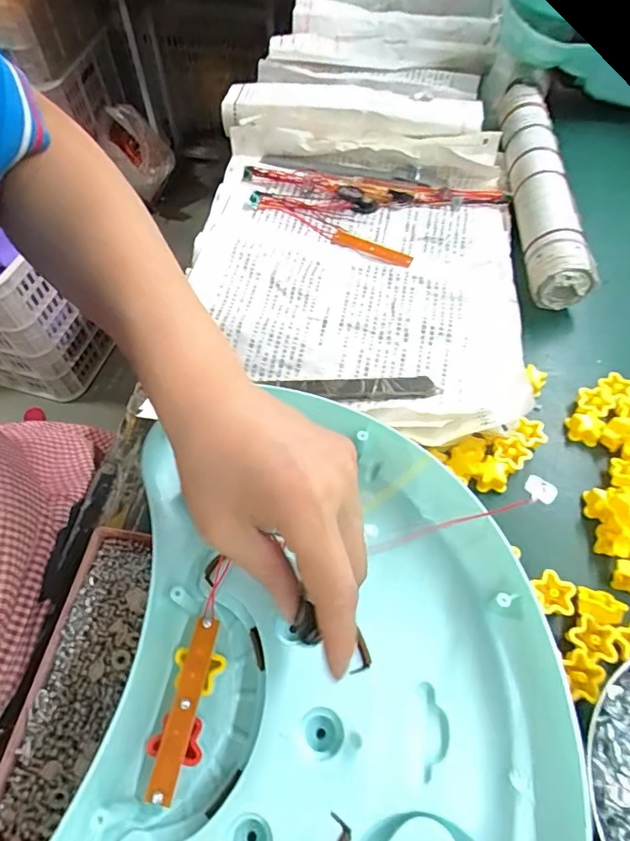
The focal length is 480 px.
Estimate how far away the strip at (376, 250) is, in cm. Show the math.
Edge pixels: (331, 235), (411, 264)
Physical size ≈ 7.9 cm
Apparent size = √((411 - 331)² + (264 - 235)²) = 85 px
Distance = focal length × physical size / apparent size = 480 × 7.9 / 85 = 44.6 cm
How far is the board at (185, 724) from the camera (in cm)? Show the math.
Edge pixels: (212, 618), (160, 805)
Physical size ≈ 9.6 cm
Apparent size = √((212 - 160)² + (805 - 618)²) = 194 px
Distance = focal length × physical size / apparent size = 480 × 9.6 / 194 = 23.8 cm
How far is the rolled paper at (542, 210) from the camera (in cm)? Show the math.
Edge pixels: (522, 82), (568, 307)
Physical size ≈ 23.2 cm
Apparent size = √((568 - 522)² + (307 - 82)²) = 230 px
Distance = focal length × physical size / apparent size = 480 × 23.2 / 230 = 48.4 cm
